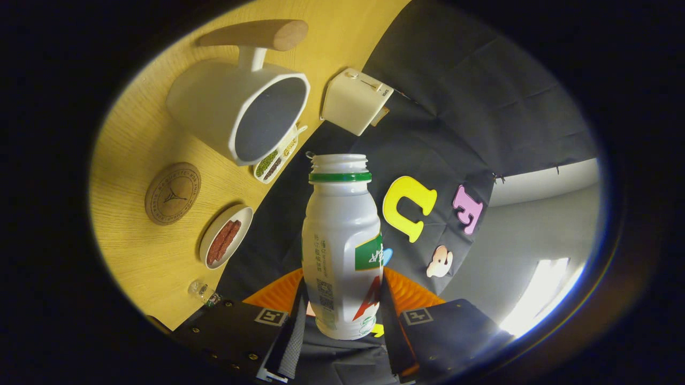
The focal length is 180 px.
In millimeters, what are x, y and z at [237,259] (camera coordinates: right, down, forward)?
(-489, 312, 638)

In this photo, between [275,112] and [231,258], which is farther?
[231,258]

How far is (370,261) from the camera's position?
9.8 cm

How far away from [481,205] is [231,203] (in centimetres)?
150.2

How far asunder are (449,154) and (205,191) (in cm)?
126.8

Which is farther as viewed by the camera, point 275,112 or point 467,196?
point 467,196

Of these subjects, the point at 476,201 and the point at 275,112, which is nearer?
the point at 275,112

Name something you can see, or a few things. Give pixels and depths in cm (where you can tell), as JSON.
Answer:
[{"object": "white plastic bottle", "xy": [340, 240], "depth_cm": 9.0}, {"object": "wooden table", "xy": [139, 256]}, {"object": "round cork coaster", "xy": [172, 193]}, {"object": "cream box", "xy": [354, 100], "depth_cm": 42.2}, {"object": "white cup", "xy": [244, 109], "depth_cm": 6.7}]

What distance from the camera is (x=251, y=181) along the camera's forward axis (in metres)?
0.419

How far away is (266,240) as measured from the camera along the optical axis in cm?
68.5

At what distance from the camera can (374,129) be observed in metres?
0.880

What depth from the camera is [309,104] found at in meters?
0.416

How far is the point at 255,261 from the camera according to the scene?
2.162ft

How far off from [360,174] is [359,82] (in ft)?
1.515

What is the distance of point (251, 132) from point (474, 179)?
4.659 feet

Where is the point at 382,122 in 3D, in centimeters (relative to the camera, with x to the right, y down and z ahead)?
(20.7, -50.4, 89.9)

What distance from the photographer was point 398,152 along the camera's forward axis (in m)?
0.905

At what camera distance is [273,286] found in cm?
10.0
